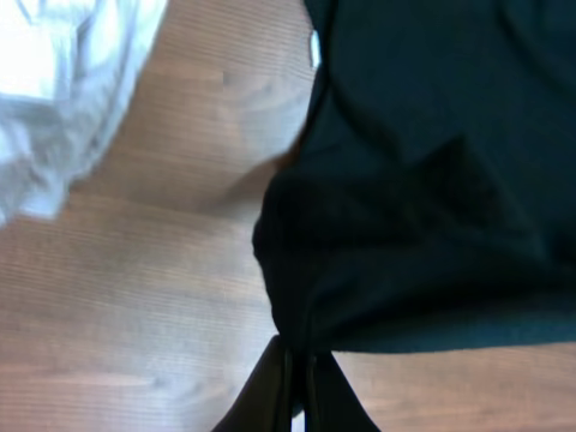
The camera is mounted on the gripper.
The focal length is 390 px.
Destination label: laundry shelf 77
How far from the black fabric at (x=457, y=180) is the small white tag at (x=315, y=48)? 172 mm
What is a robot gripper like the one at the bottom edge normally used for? It is used for grasping, holding and moving objects.
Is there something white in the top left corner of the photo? Yes, there is.
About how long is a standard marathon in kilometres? About 42 kilometres.
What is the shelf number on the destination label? The shelf number is 77.
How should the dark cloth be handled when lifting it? Pinch a fold of it firmly and lift slowly so it doesn't slip or snag.
